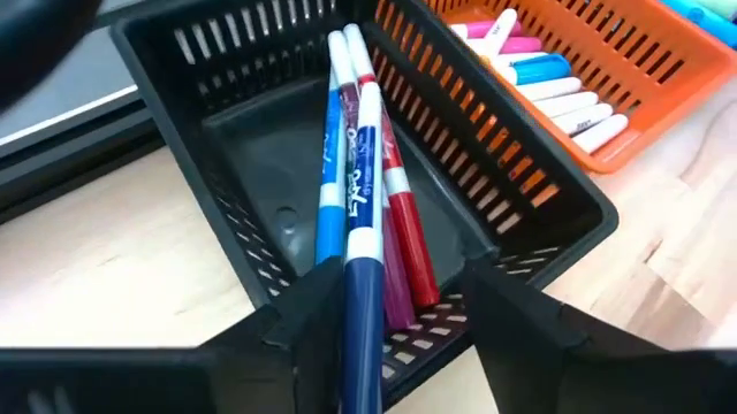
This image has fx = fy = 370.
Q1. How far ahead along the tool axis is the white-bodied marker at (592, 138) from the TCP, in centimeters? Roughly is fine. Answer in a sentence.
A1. In the gripper's forward direction, the gap from the tips to the white-bodied marker at (592, 138) measures 10 cm.

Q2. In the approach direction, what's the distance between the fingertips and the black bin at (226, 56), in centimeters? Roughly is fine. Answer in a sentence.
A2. Looking down the gripper's axis, the fingertips are behind the black bin at (226, 56) by 8 cm.

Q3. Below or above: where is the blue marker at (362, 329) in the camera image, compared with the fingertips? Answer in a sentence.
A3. The blue marker at (362, 329) appears below the fingertips in the camera image.

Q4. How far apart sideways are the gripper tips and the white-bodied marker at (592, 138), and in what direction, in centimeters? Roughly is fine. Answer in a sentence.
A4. The horizontal offset in the image from the tool tip to the white-bodied marker at (592, 138) is 11 cm to the right.

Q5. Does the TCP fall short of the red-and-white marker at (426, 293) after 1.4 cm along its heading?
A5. yes

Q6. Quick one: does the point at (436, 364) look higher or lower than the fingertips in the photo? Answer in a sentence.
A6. The point at (436, 364) is lower in the photo.

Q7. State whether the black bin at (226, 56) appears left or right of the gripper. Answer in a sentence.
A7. Relative to my fingers, the black bin at (226, 56) is on my left.

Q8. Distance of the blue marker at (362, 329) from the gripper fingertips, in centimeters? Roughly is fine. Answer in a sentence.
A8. The distance from the fingertips to the blue marker at (362, 329) is 2 cm.

